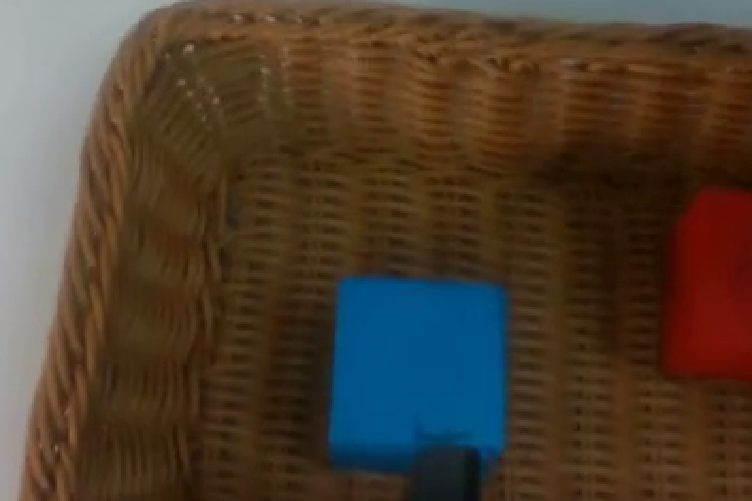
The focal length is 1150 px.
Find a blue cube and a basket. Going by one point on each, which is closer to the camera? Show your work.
Blue cube: pixel (419, 345), depth ≈ 33.1 cm
Basket: pixel (285, 147), depth ≈ 40.6 cm
Comparison: 33.1 < 40.6
Closer to the camera: blue cube
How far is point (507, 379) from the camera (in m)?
0.382
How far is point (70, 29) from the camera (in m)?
0.432
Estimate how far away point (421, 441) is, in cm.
32.2
